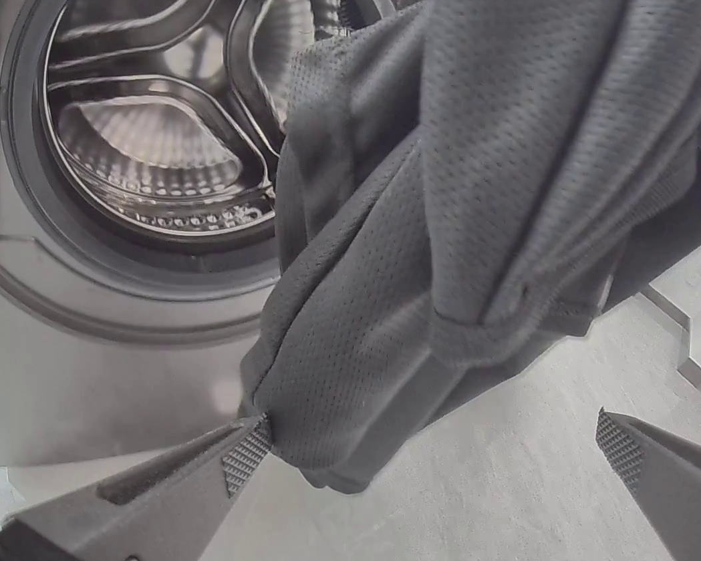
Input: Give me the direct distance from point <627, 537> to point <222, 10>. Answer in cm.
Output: 119.5 cm
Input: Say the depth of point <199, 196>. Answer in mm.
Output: 532 mm
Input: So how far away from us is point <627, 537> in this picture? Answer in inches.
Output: 19.6 in
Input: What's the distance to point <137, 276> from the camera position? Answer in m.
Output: 0.289 m
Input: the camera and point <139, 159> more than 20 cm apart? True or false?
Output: true
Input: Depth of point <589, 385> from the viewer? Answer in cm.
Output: 91.6 cm
